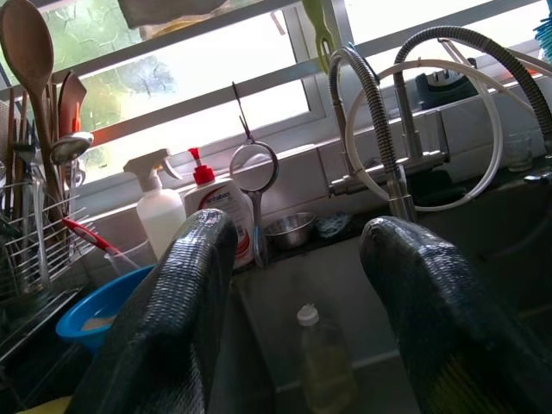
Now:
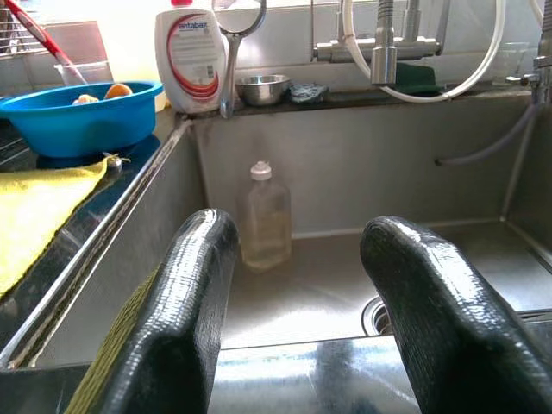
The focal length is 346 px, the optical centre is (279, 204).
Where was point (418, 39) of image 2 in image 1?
[424, 154]
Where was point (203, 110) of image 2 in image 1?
[240, 265]
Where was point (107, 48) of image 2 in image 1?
[146, 228]
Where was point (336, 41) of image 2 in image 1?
[348, 176]
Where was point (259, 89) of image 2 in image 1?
[288, 236]
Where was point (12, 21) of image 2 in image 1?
[70, 234]
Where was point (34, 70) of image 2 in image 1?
[87, 261]
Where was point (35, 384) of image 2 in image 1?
out of view
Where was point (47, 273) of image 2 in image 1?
out of view
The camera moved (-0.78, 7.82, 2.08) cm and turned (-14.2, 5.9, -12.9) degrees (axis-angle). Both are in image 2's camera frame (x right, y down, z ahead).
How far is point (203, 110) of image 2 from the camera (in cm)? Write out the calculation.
In image 1: (240, 265)
Lens distortion: small
With the camera's turn undone = (240, 265) rotated by (14.2, -5.9, 12.9) degrees = (201, 165)
Shift in y = 165 - 110 = 55 px
Pixels from centre = 165 - 204 = -39 px
Depth = (focal length · move down - pixels from centre · move ahead) / shift = (346 · 7.82 - (-39) · 2.08) / 55 = (2705.72 - (-81.12)) / 55 = 2786.84 / 55 = 50.7 cm
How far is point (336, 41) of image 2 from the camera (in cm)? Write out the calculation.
In image 1: (348, 176)
Lens distortion: small
With the camera's turn undone = (348, 176) rotated by (14.2, -5.9, 12.9) degrees = (329, 101)
Shift in y = 101 - 41 = 60 px
Pixels from centre = 101 - 204 = -103 px
Depth = (focal length · move down - pixels from centre · move ahead) / shift = (346 · 7.82 - (-103) · 2.08) / 60 = (2705.72 - (-214.24)) / 60 = 2919.96 / 60 = 48.7 cm
